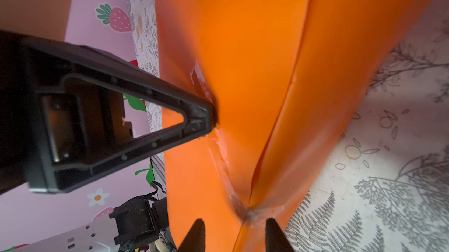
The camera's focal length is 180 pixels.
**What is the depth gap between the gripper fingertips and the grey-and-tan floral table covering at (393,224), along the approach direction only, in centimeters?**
0.9 centimeters

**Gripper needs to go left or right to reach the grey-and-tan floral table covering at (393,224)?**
right

